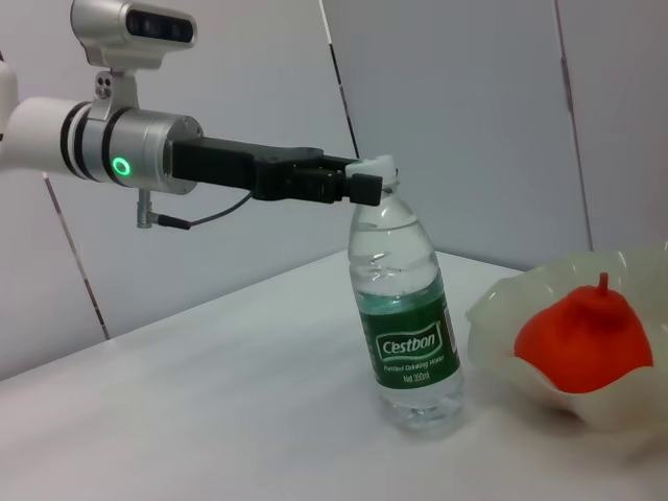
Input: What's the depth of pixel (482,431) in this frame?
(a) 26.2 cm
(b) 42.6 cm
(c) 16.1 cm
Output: b
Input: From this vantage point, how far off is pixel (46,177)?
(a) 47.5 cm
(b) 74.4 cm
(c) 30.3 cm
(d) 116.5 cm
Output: b
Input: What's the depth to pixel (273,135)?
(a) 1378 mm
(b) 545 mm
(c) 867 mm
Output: c
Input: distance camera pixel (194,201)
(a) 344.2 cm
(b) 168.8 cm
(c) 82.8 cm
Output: c
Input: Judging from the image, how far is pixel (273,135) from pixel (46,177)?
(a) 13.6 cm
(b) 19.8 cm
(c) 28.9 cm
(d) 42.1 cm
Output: c
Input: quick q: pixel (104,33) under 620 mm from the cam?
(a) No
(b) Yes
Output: b
